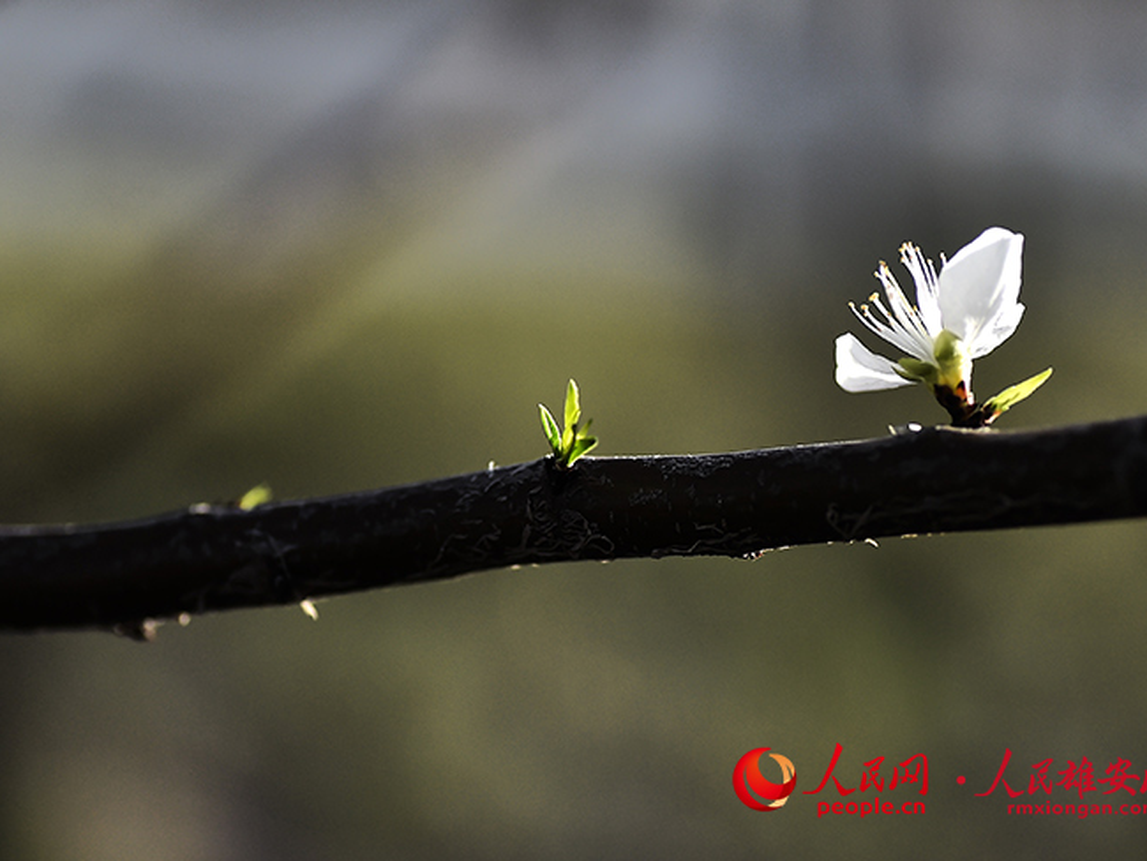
From the viewpoint of this photo, the surface at (740, 531) is 9 cm away.
The camera is separated from the white blossom by 11 cm.
The camera's distance to the surface at (574, 480) comes out to 9 cm.
Seen from the camera, the white petal at pixel (982, 290) lies at a depth of 10 cm.
The distance from the camera to the surface at (219, 528) is 9 cm.
